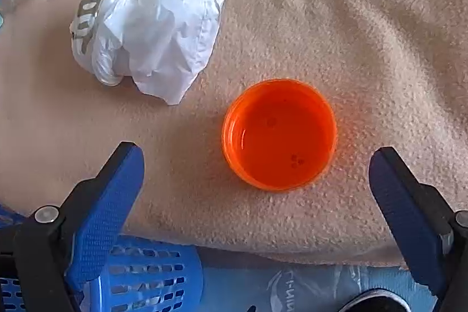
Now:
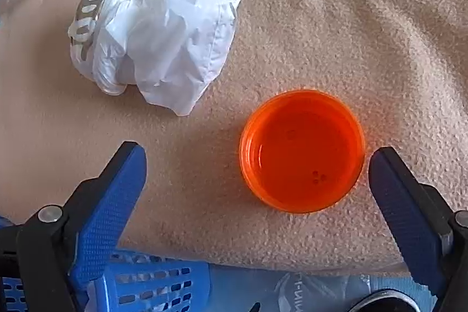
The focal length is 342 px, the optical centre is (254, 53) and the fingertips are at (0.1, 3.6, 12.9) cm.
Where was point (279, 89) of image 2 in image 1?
[261, 80]
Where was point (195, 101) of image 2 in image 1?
[184, 90]
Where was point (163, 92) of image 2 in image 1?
[155, 82]
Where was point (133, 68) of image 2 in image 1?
[129, 59]
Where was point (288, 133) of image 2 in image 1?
[268, 120]
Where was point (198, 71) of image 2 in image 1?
[187, 61]
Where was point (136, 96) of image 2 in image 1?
[131, 87]
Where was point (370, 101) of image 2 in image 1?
[346, 91]
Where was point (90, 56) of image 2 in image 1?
[89, 49]
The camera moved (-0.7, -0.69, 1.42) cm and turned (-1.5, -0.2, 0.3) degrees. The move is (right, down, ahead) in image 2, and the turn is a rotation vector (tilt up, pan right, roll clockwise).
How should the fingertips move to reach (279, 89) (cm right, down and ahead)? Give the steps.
In image 1: (261, 80)
Lens distortion: small
Without the rotation = (261, 80) rotated by (1.5, 0.2, -0.3) degrees = (262, 71)
Parallax in y = 71 - 89 = -18 px
Pixels from centre = 71 - 53 = 18 px
Depth = (focal length * move down - pixels from centre * move ahead) / parallax = (342 * (-0.69) - 18 * 1.42) / (-18) = (-235.98 - 25.56) / (-18) = -261.54 / (-18) = 14.5 cm
Right of the camera = (x - centre x) * depth / focal length = (279 - 254) * 14.5 / 342 = 1.1 cm
Down from the camera = (y - centre y) * depth / focal length = (89 - 53) * 14.5 / 342 = 1.5 cm
Offset = (right, down, depth) - fingertips = (1.1, 1.5, 14.5) - (0.1, 3.6, 12.9) = (1.0, -2.1, 1.6) cm
Would closing now pinch that exact spot? no
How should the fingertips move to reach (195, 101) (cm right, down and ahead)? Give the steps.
In image 1: (184, 90)
Lens distortion: small
Without the rotation = (184, 90) rotated by (1.5, 0.2, -0.3) degrees = (186, 81)
Parallax in y = 81 - 101 = -20 px
Pixels from centre = 81 - 53 = 28 px
Depth = (focal length * move down - pixels from centre * move ahead) / parallax = (342 * (-0.69) - 28 * 1.42) / (-20) = (-235.98 - 39.76) / (-20) = -275.74 / (-20) = 13.8 cm
Right of the camera = (x - centre x) * depth / focal length = (195 - 254) * 13.8 / 342 = -2.4 cm
Down from the camera = (y - centre y) * depth / focal length = (101 - 53) * 13.8 / 342 = 1.9 cm
Offset = (right, down, depth) - fingertips = (-2.4, 1.9, 13.8) - (0.1, 3.6, 12.9) = (-2.5, -1.7, 0.9) cm
Would closing now pinch that exact spot? maybe
